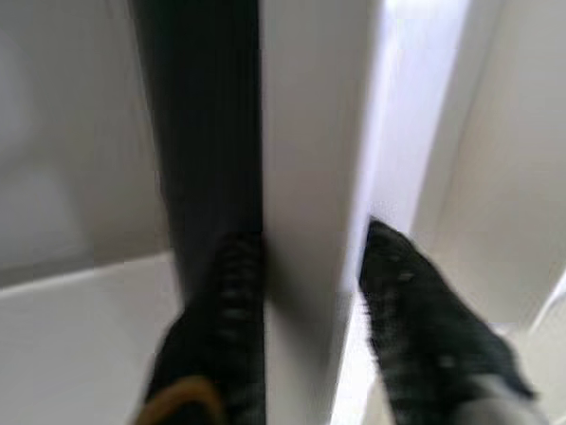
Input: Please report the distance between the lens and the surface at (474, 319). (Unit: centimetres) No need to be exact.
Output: 6
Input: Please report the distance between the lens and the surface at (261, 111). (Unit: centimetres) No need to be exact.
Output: 8
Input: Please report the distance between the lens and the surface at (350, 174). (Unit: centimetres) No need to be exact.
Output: 6
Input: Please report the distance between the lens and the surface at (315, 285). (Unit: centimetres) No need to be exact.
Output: 8
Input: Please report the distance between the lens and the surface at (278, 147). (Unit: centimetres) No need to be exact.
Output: 8
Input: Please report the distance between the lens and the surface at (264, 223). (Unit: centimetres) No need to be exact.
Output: 9
